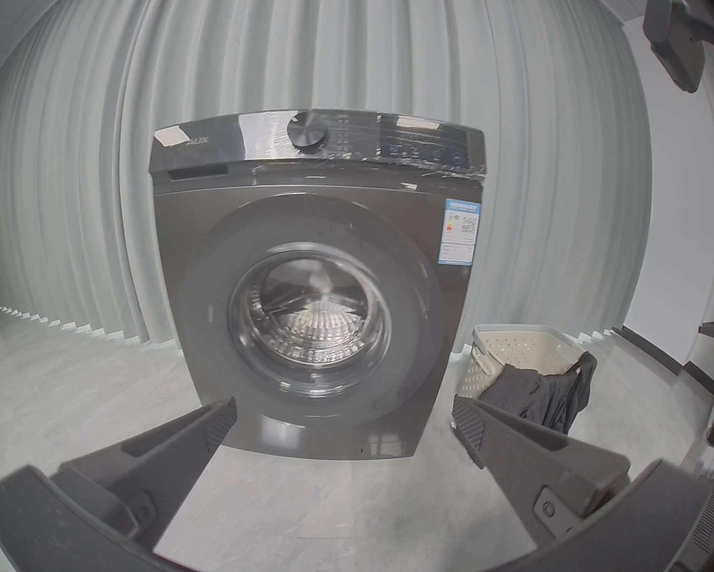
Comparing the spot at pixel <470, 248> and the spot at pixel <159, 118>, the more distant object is the spot at pixel <159, 118>.
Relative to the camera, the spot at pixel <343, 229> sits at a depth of 32.8 cm.
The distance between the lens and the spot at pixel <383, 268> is 35.5 cm.
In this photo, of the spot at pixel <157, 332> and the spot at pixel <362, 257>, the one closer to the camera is the spot at pixel <362, 257>.
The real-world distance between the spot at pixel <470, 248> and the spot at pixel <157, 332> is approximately 139.1 cm.
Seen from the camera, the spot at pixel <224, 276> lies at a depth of 35.1 cm.
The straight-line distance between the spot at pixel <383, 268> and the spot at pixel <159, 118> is 112.4 cm.
